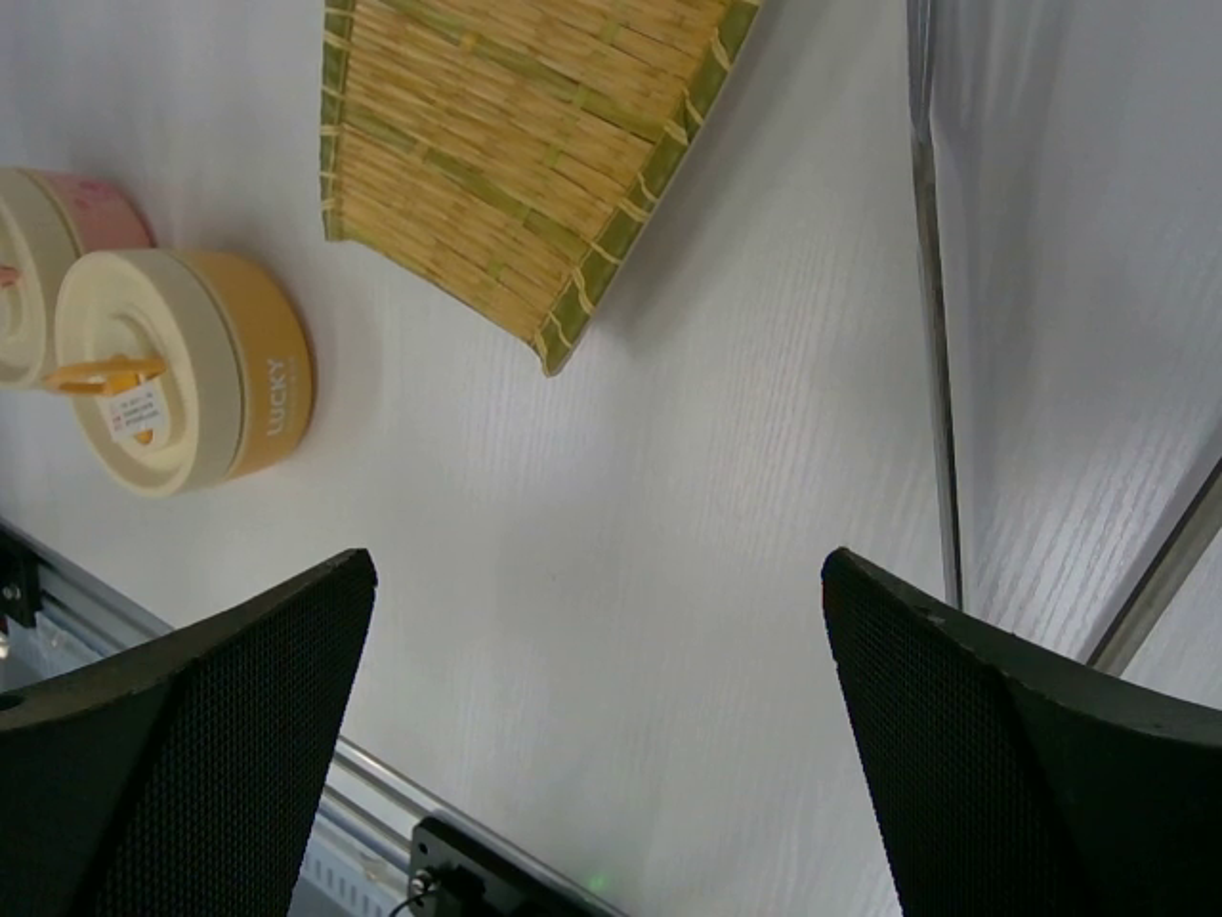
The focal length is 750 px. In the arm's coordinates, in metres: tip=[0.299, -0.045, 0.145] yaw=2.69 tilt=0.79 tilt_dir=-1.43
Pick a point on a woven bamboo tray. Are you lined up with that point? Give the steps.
Woven bamboo tray: pixel (506, 138)
Where the gripper would land, going straight down: (781, 442)
Offset right in the image ≈ -0.102 m
Offset up in the image ≈ 0.104 m
Image right, in the arm's axes = (cos(yaw), sin(yaw)) = (cos(2.69), sin(2.69)) = (-0.900, 0.436)
Image up, in the arm's axes = (-sin(yaw), cos(yaw)) = (-0.436, -0.900)
Move = offset right * image right + offset up * image up = -0.102 * (-0.900, 0.436) + 0.104 * (-0.436, -0.900) = (0.046, -0.138) m
Target = tip + move = (0.299, -0.045) + (0.046, -0.138) = (0.345, -0.183) m
Length of the move = sqrt(0.046^2 + (-0.138)^2) = 0.145 m
Lined up (within 0.02 m)? 0.145 >= 0.02, so no
